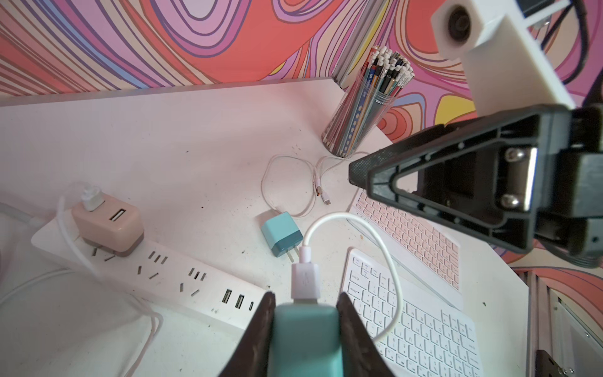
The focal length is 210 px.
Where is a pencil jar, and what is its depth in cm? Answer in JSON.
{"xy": [365, 105], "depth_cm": 37.2}
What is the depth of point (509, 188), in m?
0.114
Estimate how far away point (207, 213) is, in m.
0.279
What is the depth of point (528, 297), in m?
0.456
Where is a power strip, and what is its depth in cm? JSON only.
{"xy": [158, 274], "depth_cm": 20.2}
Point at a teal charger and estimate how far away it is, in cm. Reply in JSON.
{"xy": [281, 232], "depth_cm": 27.8}
